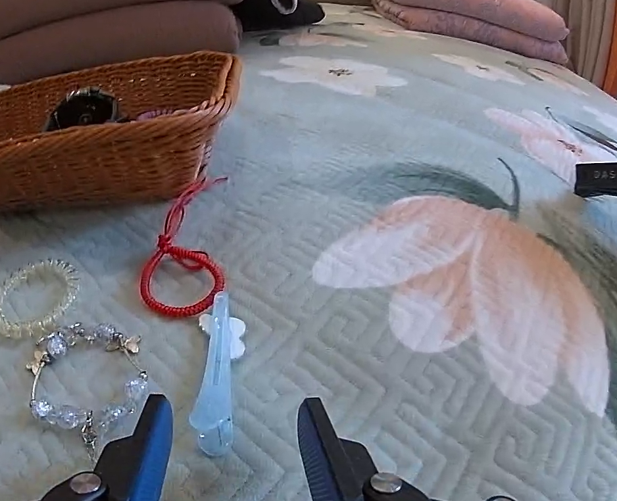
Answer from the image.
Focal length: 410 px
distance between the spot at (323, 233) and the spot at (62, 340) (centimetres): 14.7
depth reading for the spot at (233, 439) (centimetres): 13.1
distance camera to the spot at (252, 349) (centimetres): 16.3
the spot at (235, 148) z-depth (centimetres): 30.7
